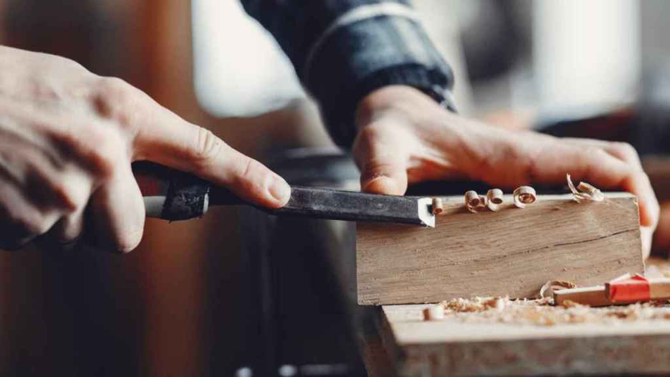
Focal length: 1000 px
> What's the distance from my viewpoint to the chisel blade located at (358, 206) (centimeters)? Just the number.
51.6
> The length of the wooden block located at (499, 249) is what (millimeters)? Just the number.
153
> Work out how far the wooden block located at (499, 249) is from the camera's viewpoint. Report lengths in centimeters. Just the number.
54.0
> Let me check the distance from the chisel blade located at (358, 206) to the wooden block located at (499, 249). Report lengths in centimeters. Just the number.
8.4
